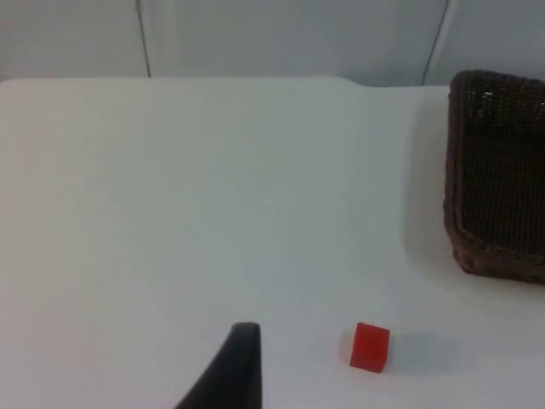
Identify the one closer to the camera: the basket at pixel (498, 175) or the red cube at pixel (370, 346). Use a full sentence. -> In the depth comparison of the basket at pixel (498, 175) and the red cube at pixel (370, 346), the closer one is the red cube.
